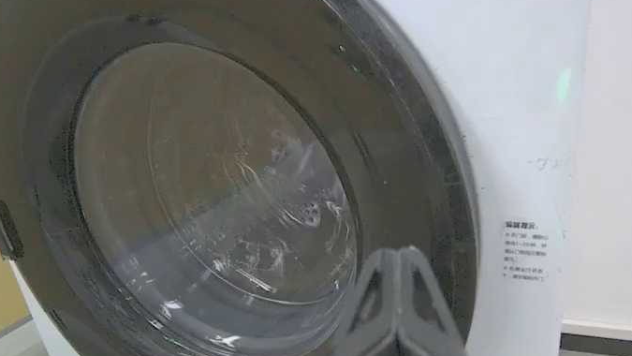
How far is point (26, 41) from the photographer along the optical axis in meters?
0.41

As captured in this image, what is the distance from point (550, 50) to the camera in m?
0.27

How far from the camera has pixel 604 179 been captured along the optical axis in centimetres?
72.2

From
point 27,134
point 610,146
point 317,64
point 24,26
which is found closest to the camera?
point 317,64

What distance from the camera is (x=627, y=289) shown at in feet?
2.45

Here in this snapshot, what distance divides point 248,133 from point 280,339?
21.1 cm

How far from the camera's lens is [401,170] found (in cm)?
28.9

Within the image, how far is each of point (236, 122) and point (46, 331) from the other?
15.85 inches

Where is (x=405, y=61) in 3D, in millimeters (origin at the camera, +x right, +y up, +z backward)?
(52, 66, -267)

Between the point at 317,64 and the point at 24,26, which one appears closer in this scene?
the point at 317,64

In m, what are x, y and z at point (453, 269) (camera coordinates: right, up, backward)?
(0.091, -0.060, -0.290)

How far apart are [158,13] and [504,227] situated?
28.3 centimetres

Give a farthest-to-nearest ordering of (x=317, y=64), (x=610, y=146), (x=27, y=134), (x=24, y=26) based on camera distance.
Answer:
(x=610, y=146) → (x=27, y=134) → (x=24, y=26) → (x=317, y=64)

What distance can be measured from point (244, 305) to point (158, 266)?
107 mm

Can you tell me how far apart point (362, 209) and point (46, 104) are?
0.31 meters

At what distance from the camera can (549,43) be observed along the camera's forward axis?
0.27 metres

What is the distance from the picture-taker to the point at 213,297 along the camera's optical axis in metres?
0.52

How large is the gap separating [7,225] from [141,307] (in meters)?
0.15

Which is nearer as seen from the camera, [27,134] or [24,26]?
[24,26]

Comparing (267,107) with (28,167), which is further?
(28,167)

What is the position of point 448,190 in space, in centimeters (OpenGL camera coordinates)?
(8.2, -0.7, -27.7)

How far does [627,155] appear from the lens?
69.7cm

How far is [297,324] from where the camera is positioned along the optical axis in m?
0.47
